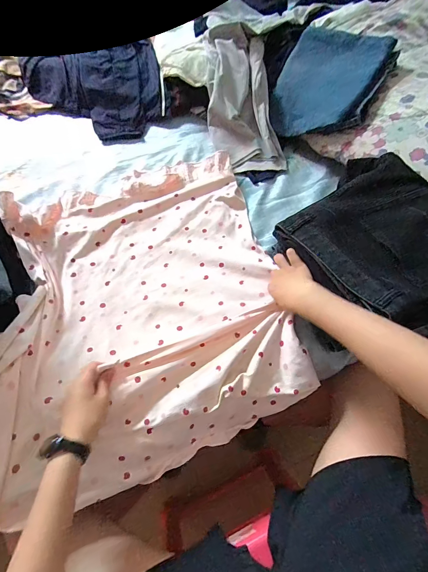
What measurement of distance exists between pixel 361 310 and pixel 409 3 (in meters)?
0.76

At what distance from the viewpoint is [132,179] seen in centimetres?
66.6

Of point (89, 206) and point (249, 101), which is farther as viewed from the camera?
point (249, 101)

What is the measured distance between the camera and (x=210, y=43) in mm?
741

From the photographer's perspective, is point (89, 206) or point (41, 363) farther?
point (89, 206)

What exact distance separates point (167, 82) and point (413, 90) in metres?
0.55

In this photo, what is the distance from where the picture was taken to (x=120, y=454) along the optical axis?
1.458 ft

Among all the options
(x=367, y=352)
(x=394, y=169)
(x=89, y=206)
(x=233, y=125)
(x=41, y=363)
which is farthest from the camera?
(x=233, y=125)

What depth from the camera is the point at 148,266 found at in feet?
1.89

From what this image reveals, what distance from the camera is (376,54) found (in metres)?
0.59

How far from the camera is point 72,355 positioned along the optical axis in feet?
1.60

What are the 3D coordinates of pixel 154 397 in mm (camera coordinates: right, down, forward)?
(-92, 173, 467)

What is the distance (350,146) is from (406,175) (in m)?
0.14

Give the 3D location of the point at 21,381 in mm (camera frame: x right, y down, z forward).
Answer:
(-278, 138, 433)

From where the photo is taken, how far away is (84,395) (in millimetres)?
402

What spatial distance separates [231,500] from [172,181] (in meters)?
0.74

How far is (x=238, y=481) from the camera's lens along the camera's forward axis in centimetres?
72.5

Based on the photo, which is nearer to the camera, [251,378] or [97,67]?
[251,378]

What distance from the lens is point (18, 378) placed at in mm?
433

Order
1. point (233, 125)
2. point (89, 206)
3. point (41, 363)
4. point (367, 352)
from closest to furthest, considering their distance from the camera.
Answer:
point (367, 352)
point (41, 363)
point (89, 206)
point (233, 125)

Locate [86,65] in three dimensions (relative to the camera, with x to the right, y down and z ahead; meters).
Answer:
(-0.316, -0.546, 0.747)

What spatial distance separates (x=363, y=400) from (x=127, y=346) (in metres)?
0.42

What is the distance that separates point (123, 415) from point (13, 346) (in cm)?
19.4
